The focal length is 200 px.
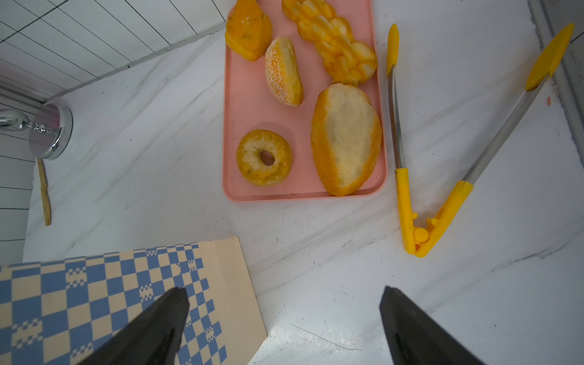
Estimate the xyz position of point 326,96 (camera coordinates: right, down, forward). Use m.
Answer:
(0.058, -0.108, 0.276)

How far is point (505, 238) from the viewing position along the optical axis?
0.246 m

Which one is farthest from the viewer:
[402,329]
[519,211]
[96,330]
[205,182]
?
[205,182]

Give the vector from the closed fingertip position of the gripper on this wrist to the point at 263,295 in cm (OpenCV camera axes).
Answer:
(-3.3, 11.7, 23.2)

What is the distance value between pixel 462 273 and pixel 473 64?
26.2 cm

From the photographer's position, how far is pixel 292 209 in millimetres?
332

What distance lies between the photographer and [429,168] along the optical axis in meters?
0.281

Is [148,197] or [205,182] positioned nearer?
[205,182]

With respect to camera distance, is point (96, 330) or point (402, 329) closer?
point (402, 329)

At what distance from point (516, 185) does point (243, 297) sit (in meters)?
0.383

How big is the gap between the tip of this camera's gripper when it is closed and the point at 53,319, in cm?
15.9

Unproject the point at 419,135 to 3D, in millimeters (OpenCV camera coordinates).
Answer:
(192, -63, 290)

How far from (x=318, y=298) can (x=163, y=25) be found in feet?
2.017

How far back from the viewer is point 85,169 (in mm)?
511

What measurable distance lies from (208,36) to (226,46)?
0.074 meters

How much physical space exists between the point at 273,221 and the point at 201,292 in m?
0.140

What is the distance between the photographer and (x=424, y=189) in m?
0.280

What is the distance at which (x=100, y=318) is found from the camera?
0.503 feet

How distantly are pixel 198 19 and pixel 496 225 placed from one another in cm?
62.5

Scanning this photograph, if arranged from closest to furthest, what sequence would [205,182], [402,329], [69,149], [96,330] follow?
1. [402,329]
2. [96,330]
3. [205,182]
4. [69,149]

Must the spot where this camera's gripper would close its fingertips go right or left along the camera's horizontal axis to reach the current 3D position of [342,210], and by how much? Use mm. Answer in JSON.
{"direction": "right", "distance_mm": 88}

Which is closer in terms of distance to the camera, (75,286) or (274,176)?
(75,286)

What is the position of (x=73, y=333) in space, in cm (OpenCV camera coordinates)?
(-14.3, 9.5, 13.8)

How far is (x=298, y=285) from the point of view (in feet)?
1.024

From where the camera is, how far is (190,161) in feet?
1.343

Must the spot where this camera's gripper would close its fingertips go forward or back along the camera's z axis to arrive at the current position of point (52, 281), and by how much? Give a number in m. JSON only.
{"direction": "forward", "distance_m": 0.044}

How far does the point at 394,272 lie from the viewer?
10.89 inches
